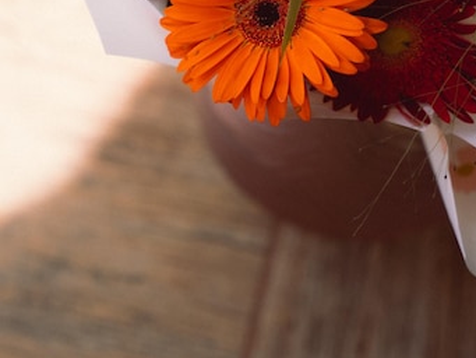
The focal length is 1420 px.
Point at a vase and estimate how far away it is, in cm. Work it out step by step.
Position in the image: (328, 169)
Endpoints: (205, 133), (443, 209)
Span in the image = √((443 − 205)² + (209 − 133)²) = 250 px
Actual span ≈ 13.9 cm
Depth = focal length × actual span ÷ span in the image = 1420 × 13.9 ÷ 250 = 79.0 cm
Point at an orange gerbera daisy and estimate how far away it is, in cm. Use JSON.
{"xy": [257, 11], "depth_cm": 57.4}
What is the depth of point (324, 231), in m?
0.82
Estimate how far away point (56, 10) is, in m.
0.89
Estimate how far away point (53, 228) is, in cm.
84.2
